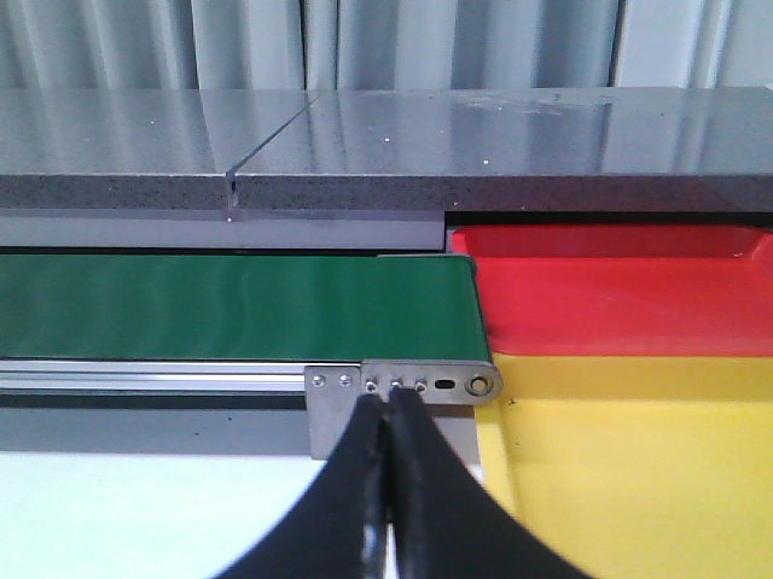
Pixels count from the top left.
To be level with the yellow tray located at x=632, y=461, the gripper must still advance 0.200 metres.
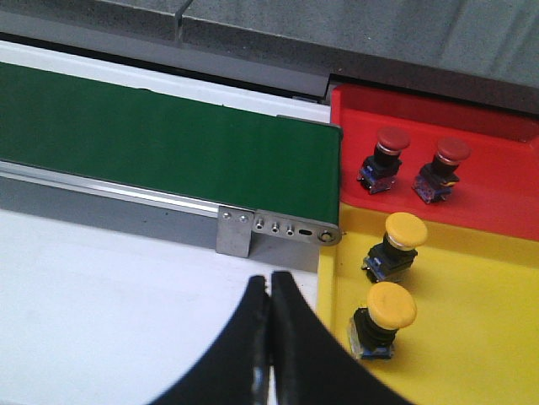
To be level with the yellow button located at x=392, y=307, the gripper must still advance 0.164 metres.
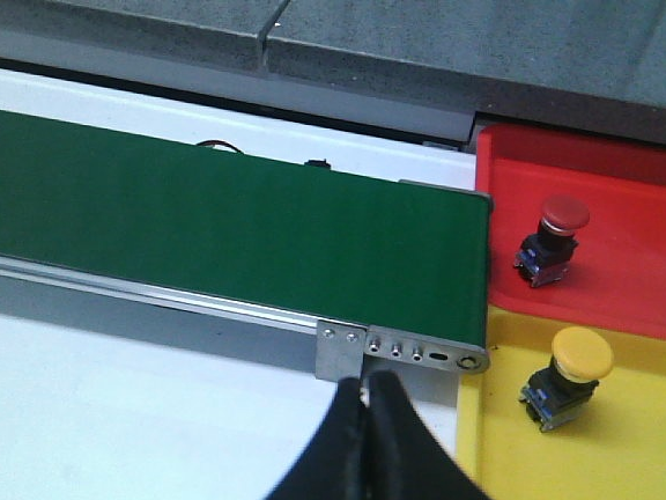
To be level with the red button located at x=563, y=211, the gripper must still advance 0.336 metres.
